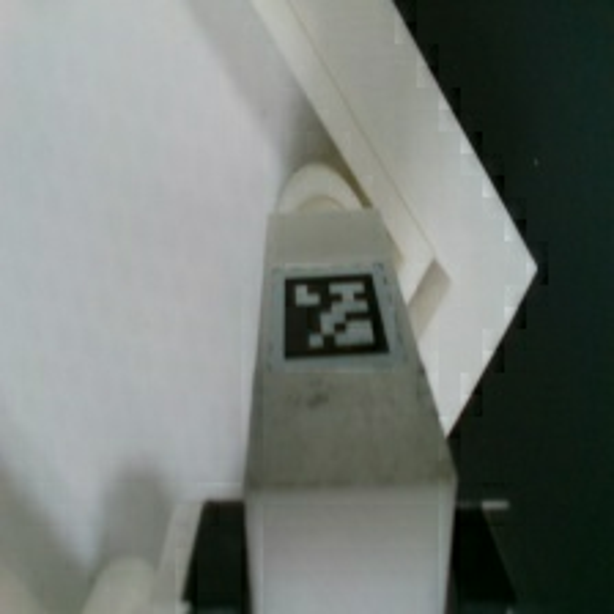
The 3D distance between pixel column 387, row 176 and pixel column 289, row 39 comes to 0.036 m.
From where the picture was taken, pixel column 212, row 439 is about 0.165 m away.
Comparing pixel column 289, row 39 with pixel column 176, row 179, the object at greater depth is pixel column 176, row 179.
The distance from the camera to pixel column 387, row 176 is 0.129 m.
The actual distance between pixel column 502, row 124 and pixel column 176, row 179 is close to 0.116 m.
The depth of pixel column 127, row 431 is 0.163 m.
